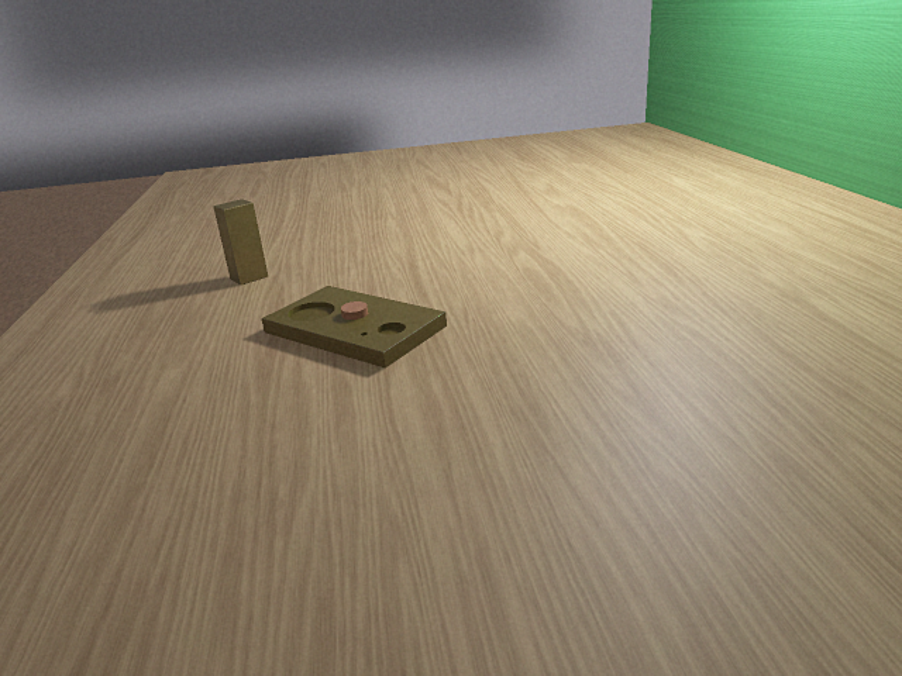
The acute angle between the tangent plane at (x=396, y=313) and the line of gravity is 90 degrees.
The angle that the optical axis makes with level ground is 27 degrees.
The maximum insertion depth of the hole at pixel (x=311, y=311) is 0.6 cm.
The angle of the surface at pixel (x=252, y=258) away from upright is 0 degrees.
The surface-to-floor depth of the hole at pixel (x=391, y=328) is 0.6 cm.
